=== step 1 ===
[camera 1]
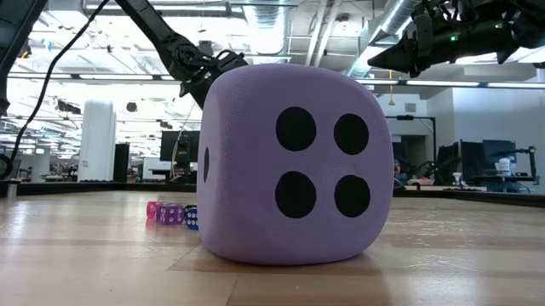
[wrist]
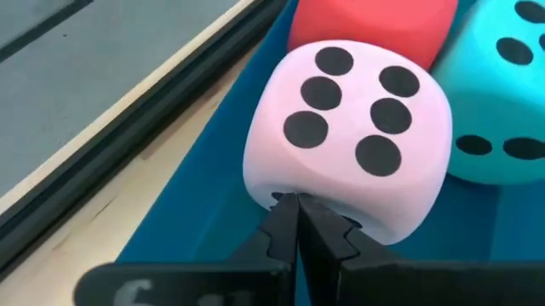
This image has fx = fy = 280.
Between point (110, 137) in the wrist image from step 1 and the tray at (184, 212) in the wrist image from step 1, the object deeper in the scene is point (110, 137) in the wrist image from step 1.
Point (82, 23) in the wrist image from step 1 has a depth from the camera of 136.7 cm.
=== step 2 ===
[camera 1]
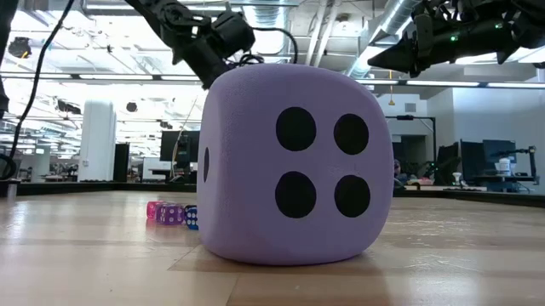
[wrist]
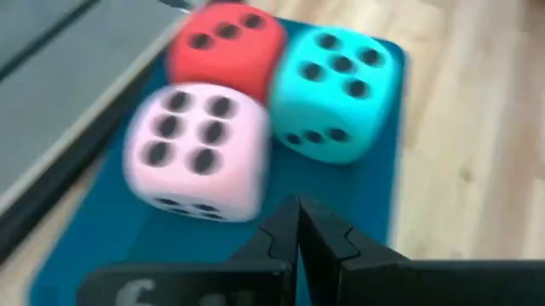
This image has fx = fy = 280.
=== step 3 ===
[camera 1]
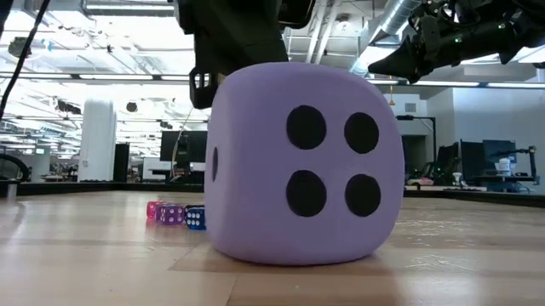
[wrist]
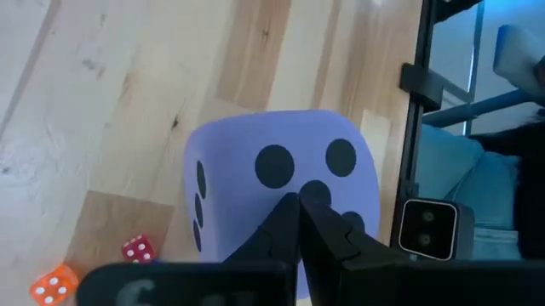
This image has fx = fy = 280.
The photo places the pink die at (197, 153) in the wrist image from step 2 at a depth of 16.4 cm.
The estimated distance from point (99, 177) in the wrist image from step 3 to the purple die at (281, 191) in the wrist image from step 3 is 10.7 cm.
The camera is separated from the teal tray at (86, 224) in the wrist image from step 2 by 16.9 cm.
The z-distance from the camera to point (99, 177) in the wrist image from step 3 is 15.1 cm.
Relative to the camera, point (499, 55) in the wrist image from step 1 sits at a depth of 12.6 cm.
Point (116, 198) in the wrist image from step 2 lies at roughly 19.1 cm from the camera.
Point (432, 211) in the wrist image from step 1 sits 17.8 cm from the camera.
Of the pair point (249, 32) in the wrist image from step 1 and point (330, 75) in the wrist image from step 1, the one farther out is point (249, 32) in the wrist image from step 1.
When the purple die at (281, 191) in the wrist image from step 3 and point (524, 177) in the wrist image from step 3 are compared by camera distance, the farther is point (524, 177) in the wrist image from step 3.
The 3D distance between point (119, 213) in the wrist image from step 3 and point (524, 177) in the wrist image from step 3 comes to 75.1 cm.
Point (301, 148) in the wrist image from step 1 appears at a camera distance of 9.9 cm.
